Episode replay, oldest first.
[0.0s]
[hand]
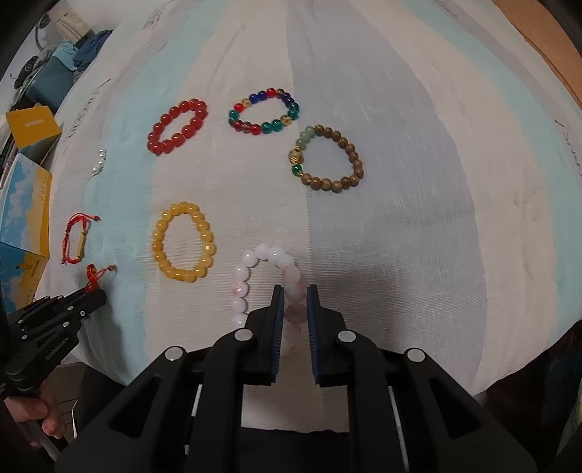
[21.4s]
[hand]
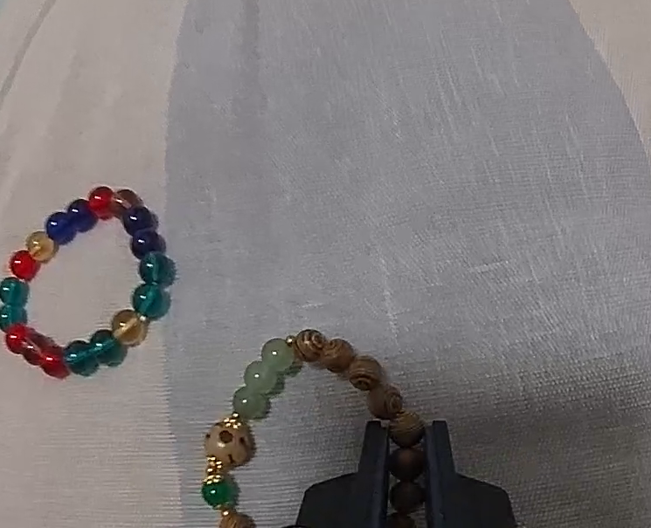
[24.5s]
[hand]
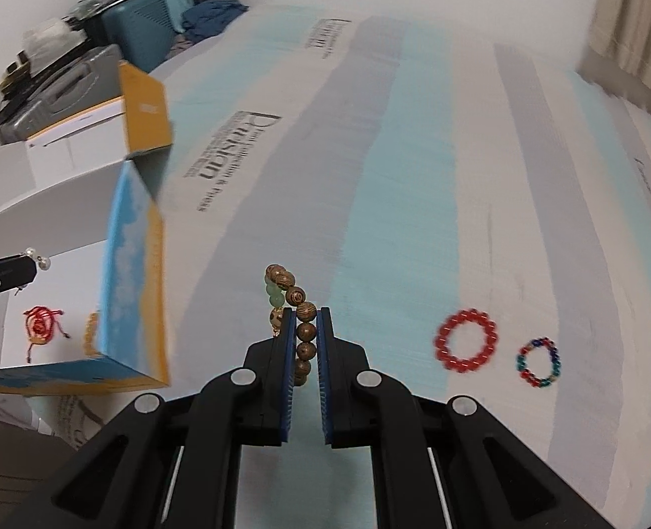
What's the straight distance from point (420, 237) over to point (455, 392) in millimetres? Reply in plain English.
Looks like 192 millimetres.
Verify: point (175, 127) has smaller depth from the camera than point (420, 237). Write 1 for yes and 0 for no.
0
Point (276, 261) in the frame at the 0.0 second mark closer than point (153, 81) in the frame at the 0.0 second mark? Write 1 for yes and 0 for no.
1
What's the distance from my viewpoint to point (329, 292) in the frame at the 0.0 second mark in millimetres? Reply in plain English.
Roughly 150 millimetres from the viewpoint.
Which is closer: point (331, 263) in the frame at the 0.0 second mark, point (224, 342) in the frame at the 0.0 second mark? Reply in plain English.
Going with point (224, 342) in the frame at the 0.0 second mark.
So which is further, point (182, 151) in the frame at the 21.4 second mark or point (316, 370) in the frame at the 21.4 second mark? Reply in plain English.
That's point (182, 151) in the frame at the 21.4 second mark.
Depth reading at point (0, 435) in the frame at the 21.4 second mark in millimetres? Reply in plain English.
About 147 millimetres from the camera.
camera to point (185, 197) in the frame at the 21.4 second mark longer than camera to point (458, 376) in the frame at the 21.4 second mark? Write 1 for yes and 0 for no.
1
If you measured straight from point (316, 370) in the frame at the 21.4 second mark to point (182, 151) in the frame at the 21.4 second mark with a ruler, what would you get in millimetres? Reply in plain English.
87 millimetres
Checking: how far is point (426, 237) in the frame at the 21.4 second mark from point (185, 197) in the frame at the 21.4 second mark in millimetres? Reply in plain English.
roughly 75 millimetres
